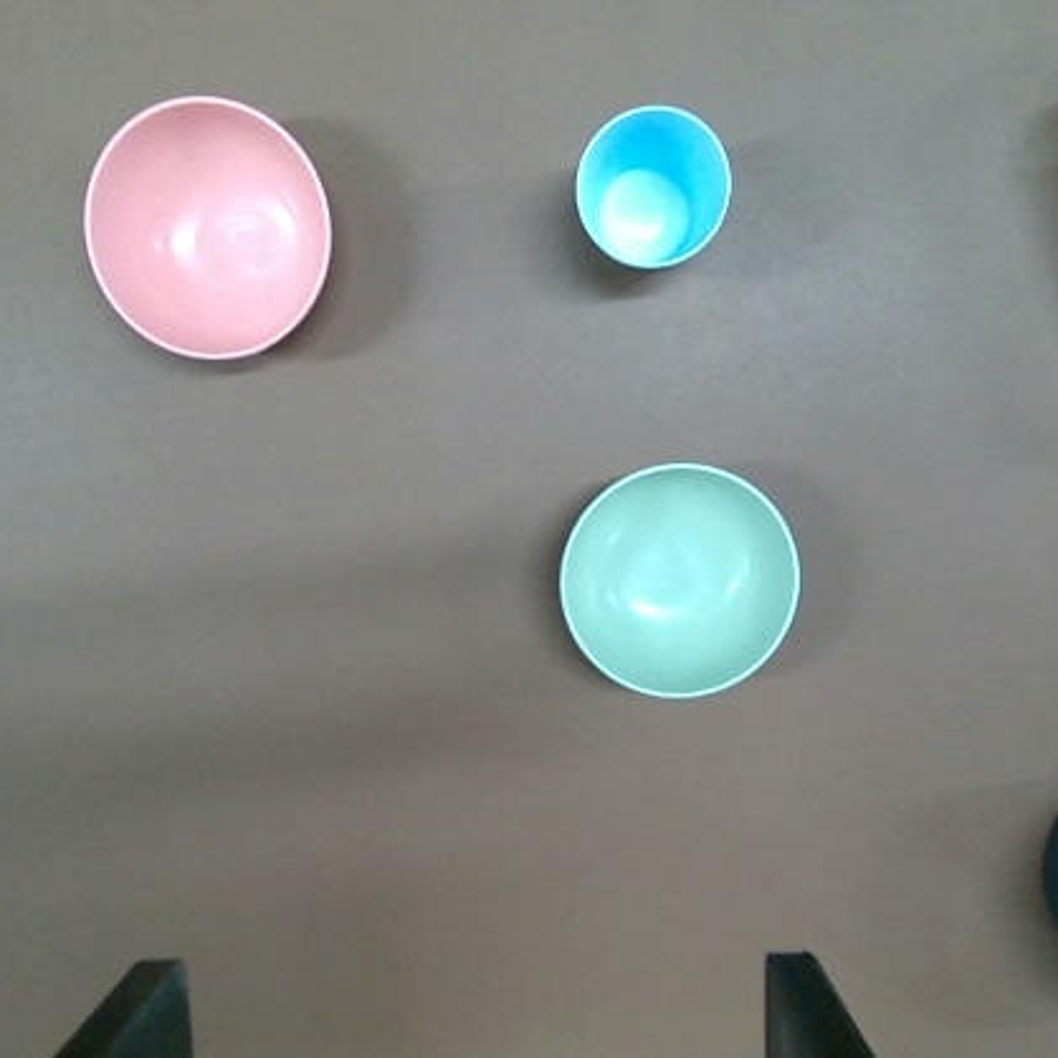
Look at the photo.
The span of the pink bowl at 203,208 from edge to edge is 133 mm.
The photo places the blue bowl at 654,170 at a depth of 552 mm.
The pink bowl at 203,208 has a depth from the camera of 560 mm.
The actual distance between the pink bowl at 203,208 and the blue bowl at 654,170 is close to 259 mm.
